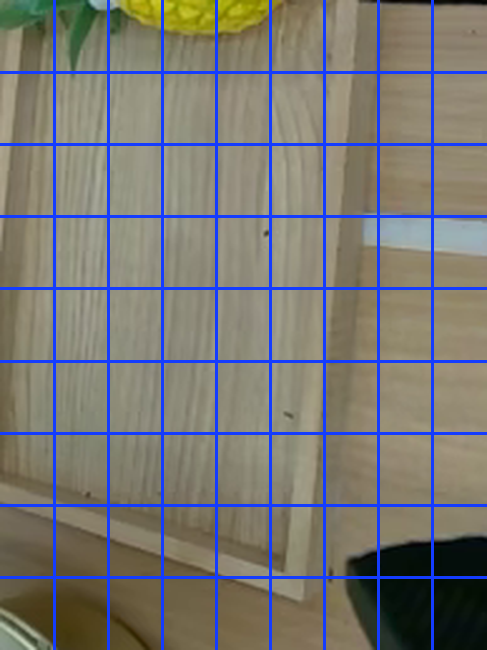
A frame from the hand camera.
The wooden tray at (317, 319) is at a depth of 14.0 inches.
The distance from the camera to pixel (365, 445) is 14.8 inches.
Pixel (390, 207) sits 14.3 inches from the camera.
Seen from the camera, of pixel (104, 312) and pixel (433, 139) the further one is pixel (104, 312).
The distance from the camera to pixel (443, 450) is 14.3 inches.
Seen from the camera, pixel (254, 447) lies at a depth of 15.2 inches.
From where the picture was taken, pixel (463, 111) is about 13.7 inches away.
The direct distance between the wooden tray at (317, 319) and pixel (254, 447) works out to 2.4 inches.
